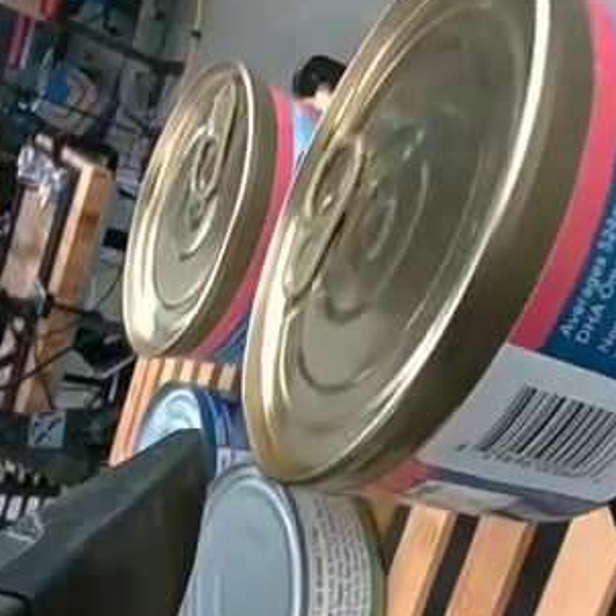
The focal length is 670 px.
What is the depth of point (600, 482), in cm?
8.6
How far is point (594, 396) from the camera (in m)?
0.076
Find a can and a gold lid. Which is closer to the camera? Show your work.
Can: pixel (235, 137), depth: about 17.3 cm
Gold lid: pixel (431, 190), depth: about 8.0 cm
Depths: 8.0 < 17.3
Closer to the camera: gold lid
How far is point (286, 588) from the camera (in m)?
0.201
